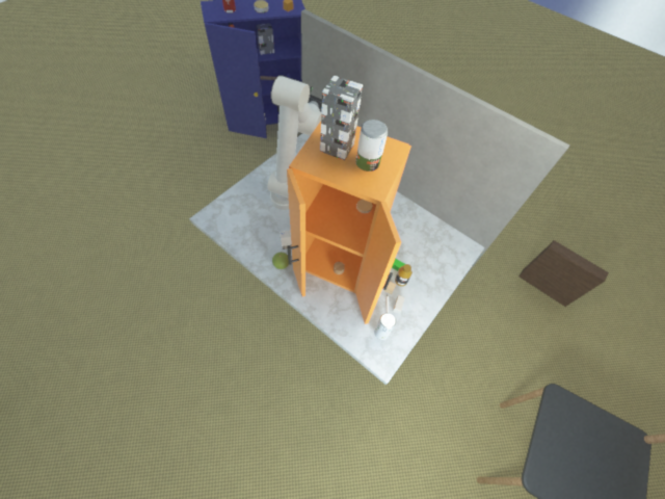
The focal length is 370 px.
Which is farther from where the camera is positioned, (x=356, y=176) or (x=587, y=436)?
(x=587, y=436)

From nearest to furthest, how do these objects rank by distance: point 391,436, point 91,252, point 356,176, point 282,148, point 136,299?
point 356,176 → point 282,148 → point 391,436 → point 136,299 → point 91,252

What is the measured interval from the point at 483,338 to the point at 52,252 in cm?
259.2

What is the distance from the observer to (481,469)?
178.3cm

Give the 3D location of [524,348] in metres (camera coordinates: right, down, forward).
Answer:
(1.082, 0.560, 2.104)

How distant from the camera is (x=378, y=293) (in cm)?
113.6

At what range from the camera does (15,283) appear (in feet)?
6.97

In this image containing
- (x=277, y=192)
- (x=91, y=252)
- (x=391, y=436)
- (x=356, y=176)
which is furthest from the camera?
(x=91, y=252)

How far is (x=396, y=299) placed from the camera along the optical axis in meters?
1.42

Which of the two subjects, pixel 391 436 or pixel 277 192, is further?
pixel 391 436

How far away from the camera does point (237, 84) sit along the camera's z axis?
2.48 meters

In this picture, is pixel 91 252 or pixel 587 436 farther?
pixel 91 252

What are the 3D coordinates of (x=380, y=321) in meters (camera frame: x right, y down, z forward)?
(0.160, 0.240, 1.238)

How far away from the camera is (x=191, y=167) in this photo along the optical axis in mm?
2645

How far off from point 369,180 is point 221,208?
33.10 inches

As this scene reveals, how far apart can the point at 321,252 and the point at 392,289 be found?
1.036 ft

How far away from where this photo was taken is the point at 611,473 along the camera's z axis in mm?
1396

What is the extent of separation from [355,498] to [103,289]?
1.74 m

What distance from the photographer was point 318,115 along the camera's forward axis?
1.36 meters

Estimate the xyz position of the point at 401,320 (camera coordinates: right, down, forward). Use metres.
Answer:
(0.256, 0.264, 1.383)

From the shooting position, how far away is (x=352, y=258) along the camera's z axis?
4.884 ft

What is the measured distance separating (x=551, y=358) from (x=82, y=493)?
241.1cm

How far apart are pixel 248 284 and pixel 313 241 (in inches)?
33.07
